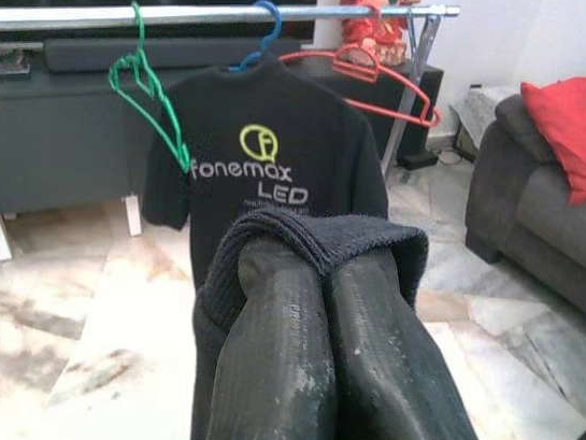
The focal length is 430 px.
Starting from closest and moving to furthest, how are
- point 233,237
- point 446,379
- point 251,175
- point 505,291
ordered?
point 446,379, point 233,237, point 251,175, point 505,291

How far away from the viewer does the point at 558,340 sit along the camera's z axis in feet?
4.04

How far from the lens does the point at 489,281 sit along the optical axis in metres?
1.43

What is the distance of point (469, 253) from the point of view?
1.55 metres

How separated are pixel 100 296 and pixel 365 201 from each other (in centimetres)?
85.6

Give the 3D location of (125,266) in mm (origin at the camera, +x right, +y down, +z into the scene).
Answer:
(-514, 141, 1308)

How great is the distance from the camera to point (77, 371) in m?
1.00

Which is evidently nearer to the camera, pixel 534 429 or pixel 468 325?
pixel 534 429

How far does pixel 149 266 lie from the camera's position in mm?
1315

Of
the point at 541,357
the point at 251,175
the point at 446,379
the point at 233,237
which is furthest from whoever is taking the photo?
the point at 541,357

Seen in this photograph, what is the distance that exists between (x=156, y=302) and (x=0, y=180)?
1.701ft

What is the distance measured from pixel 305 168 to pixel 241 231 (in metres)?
0.64

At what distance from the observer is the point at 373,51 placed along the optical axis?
62.30 inches

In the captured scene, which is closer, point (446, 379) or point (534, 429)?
point (446, 379)

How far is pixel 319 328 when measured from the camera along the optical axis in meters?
0.06

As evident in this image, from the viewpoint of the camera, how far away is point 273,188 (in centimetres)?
77.4

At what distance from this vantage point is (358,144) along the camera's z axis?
0.68 m

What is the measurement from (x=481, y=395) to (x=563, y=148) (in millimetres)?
685

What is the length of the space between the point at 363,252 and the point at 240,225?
0.091 feet

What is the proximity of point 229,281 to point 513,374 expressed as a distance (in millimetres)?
1239

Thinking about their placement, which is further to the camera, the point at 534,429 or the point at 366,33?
the point at 366,33

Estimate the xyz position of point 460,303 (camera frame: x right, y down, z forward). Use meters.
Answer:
(0.510, 0.255, 1.330)

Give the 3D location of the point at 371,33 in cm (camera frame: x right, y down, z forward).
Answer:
(28.6, -68.1, 158.4)
